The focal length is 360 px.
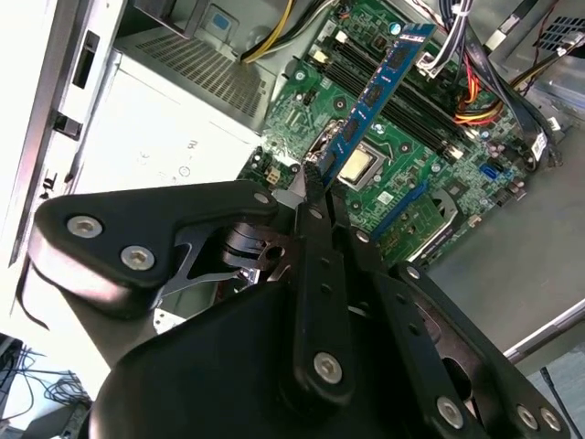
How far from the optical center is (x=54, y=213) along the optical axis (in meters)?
0.072

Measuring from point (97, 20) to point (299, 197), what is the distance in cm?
11.7

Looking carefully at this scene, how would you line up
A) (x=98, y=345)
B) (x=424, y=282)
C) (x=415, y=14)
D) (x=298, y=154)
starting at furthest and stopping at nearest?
1. (x=298, y=154)
2. (x=415, y=14)
3. (x=424, y=282)
4. (x=98, y=345)

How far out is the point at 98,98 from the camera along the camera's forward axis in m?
0.180

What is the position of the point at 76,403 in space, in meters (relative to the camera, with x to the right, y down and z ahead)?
(-1.138, 0.987, 1.901)

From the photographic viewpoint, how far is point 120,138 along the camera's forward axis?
19.2 centimetres

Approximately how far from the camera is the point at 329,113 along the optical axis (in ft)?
1.063

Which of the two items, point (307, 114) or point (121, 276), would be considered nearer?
point (121, 276)

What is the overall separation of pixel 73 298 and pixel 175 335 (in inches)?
0.86

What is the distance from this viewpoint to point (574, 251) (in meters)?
0.281

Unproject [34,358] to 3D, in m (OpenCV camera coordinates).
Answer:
(-1.238, 0.677, 1.729)

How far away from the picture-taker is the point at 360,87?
306 mm

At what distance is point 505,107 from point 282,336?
330 mm

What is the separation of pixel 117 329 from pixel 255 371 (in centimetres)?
2.7

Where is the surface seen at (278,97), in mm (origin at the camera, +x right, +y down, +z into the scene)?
(-11, -105, 317)

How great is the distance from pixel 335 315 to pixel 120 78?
0.532ft

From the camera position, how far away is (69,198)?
0.077 metres

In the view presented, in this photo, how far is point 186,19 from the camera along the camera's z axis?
16.7 centimetres

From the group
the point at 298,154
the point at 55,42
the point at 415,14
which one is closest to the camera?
the point at 55,42

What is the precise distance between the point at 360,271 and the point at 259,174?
26.5 centimetres

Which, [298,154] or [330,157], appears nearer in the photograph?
[330,157]

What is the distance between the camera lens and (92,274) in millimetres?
66

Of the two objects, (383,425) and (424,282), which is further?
(424,282)
